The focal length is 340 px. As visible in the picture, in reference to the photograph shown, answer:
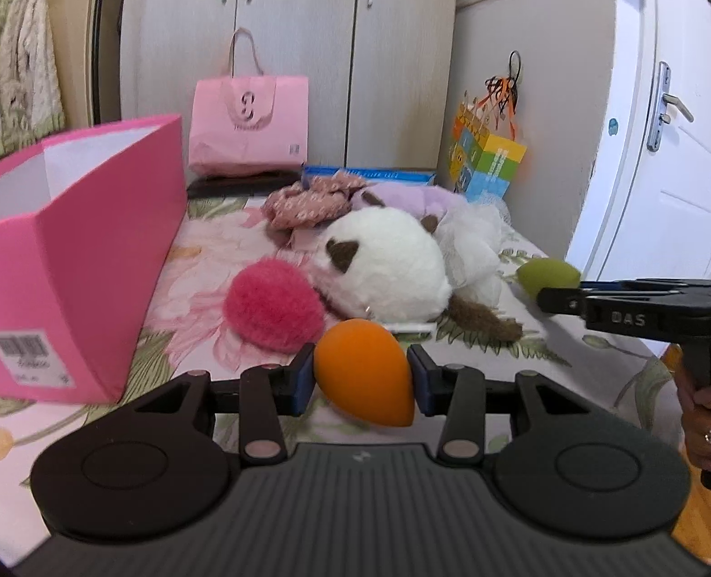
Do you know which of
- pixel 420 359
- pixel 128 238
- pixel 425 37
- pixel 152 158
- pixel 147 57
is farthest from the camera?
pixel 425 37

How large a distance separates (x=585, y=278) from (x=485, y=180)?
0.34 meters

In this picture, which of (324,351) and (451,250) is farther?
(451,250)

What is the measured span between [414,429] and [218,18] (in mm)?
1027

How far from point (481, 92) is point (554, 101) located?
30.4cm

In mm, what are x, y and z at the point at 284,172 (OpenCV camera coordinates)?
(-195, -315, 871)

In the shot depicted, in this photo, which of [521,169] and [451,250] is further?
[521,169]

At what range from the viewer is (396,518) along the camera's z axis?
45 millimetres

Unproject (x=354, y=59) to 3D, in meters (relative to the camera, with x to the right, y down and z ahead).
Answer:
(-0.005, -0.676, 0.835)

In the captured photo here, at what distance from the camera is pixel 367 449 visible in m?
0.06

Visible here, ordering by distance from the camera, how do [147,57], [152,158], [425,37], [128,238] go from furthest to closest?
[425,37]
[147,57]
[152,158]
[128,238]

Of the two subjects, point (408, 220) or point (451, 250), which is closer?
point (408, 220)

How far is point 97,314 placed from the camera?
12.8cm

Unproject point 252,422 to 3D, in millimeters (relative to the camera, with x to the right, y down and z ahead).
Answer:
(-25, 32, 74)

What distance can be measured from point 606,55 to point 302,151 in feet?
2.47

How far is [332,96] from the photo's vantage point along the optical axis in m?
0.89

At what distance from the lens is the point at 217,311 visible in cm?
21.4

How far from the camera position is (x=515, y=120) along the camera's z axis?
2.295 feet

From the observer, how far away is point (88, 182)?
11.5 centimetres

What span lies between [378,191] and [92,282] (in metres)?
0.22

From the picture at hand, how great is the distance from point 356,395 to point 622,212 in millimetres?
773

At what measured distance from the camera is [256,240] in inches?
11.79

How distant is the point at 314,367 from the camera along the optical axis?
134 millimetres
